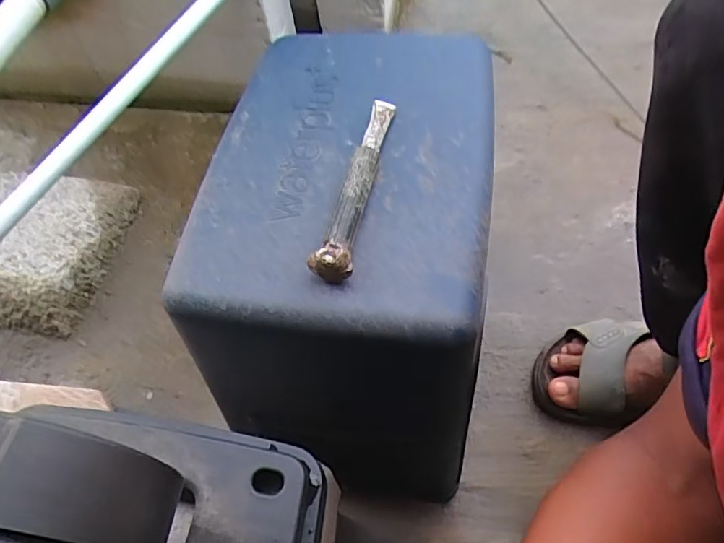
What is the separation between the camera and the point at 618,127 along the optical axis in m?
0.76

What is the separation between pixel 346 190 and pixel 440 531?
33.5cm

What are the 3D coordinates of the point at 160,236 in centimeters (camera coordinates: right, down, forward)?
(-26.5, -4.6, 71.4)

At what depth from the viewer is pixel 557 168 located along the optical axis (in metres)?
0.73

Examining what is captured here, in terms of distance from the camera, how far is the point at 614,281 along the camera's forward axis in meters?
0.63

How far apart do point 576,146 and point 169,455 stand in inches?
25.61

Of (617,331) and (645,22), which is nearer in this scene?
(617,331)

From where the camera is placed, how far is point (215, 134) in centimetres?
82.1

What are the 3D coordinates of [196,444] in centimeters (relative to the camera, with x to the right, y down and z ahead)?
(-9.7, 10.1, 31.9)

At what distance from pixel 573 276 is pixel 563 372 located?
0.14 m

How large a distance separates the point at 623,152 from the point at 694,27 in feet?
1.69

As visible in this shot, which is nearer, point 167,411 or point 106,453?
point 106,453

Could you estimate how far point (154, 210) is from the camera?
2.450ft

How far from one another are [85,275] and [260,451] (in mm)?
456

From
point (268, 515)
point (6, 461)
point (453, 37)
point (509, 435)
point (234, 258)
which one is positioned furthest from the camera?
point (509, 435)

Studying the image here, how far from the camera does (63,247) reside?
26.04 inches

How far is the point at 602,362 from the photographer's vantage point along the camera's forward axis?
530mm

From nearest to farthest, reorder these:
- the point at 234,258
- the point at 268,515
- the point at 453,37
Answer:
the point at 268,515 → the point at 234,258 → the point at 453,37

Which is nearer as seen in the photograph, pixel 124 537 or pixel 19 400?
pixel 124 537

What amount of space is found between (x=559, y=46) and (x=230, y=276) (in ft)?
2.44

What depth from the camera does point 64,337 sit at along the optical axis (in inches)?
24.98

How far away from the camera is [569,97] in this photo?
0.80m

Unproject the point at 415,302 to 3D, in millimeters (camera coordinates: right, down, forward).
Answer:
(29, 17, 297)
